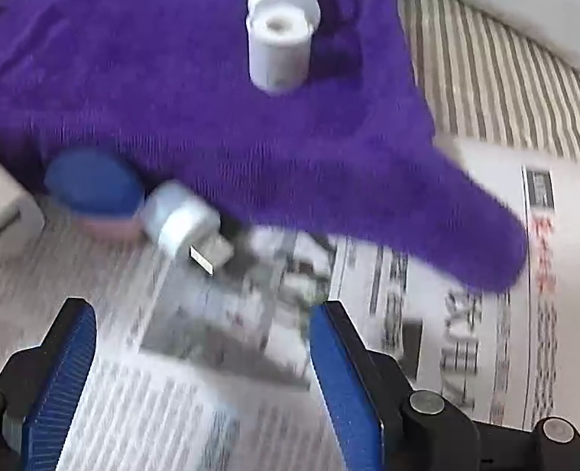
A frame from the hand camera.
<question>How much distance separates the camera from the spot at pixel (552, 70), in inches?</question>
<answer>9.9 inches</answer>
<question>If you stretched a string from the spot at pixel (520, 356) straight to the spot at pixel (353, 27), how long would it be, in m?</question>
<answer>0.184 meters</answer>
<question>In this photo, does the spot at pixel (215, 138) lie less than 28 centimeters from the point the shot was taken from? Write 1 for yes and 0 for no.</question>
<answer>1</answer>
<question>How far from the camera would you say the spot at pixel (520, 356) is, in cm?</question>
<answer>15.8 centimeters</answer>
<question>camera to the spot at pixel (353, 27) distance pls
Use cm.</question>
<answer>23.9 centimeters</answer>
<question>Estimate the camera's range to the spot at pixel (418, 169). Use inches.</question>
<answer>6.1 inches</answer>
